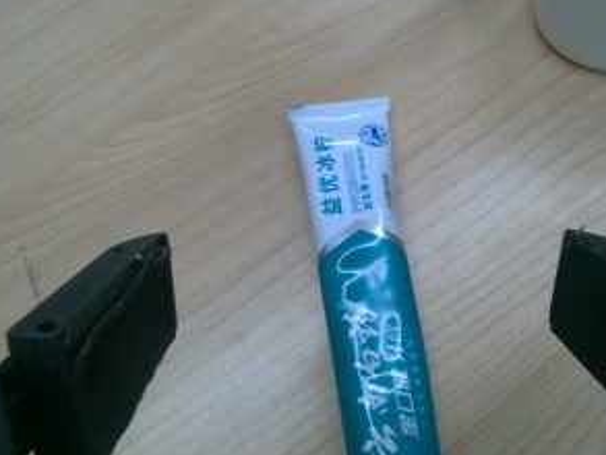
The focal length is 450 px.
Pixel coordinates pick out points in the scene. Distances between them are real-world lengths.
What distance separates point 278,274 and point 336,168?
0.169 ft

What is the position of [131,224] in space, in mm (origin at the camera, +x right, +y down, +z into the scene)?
(-82, -2, 217)

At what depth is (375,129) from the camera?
0.638 ft

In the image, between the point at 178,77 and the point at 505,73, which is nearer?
the point at 505,73

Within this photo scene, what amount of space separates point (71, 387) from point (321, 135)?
15.1 centimetres

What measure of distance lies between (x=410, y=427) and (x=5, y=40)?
30.6 cm

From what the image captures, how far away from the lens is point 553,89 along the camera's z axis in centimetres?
19.7

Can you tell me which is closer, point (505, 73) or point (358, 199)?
point (358, 199)

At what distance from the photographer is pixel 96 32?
0.261m

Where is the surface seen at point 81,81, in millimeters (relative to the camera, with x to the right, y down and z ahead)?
(-122, -81, 251)

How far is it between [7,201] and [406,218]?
0.202 m

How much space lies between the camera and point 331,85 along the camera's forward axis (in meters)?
0.219

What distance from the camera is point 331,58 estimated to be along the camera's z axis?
224 millimetres

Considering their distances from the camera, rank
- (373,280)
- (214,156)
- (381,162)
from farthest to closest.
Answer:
(214,156) > (381,162) > (373,280)

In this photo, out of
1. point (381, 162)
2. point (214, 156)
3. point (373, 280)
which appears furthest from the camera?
point (214, 156)

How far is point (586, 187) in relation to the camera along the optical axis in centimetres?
18.1

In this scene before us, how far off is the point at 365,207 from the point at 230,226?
0.065m

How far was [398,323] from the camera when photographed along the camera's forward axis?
0.525 feet

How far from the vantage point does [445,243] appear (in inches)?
7.28

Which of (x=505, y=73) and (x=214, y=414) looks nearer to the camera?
(x=214, y=414)

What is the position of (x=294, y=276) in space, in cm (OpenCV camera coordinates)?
(-0.3, 2.1, 19.3)

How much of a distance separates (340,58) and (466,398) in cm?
16.4

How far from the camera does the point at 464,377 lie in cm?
16.7
